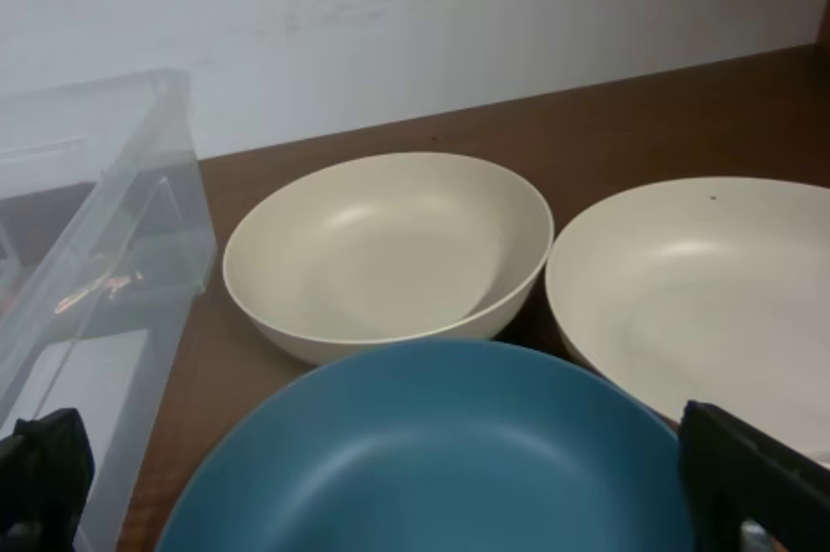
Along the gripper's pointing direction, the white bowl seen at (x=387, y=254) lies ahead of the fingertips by 12.0 inches.
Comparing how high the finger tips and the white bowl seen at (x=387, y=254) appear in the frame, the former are lower.
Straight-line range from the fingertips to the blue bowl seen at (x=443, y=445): 7.6 inches.
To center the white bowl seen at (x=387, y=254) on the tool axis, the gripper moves 0.4 inches right and 4.9 inches down.
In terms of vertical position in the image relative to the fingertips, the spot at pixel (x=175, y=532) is further down.
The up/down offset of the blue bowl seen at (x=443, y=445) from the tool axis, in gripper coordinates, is 5.3 inches down.
